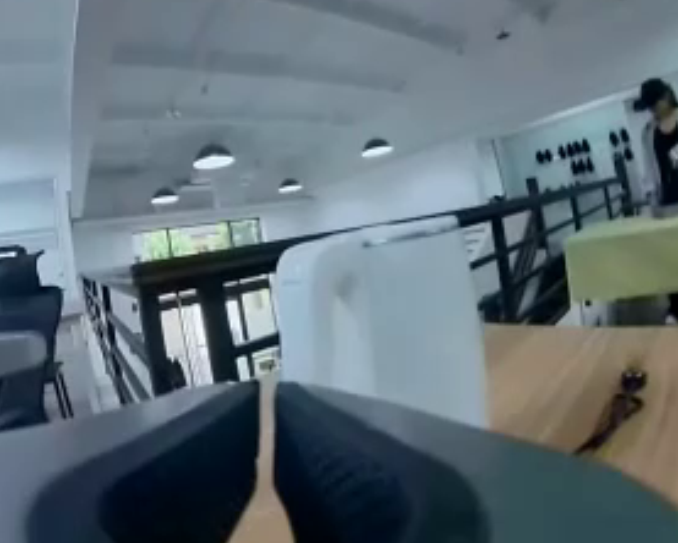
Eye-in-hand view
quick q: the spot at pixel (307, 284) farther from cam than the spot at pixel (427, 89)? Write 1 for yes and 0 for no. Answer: 0
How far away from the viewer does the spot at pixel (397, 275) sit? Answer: ~0.26 metres
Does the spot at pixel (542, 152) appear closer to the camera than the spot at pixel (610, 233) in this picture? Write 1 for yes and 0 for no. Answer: 0
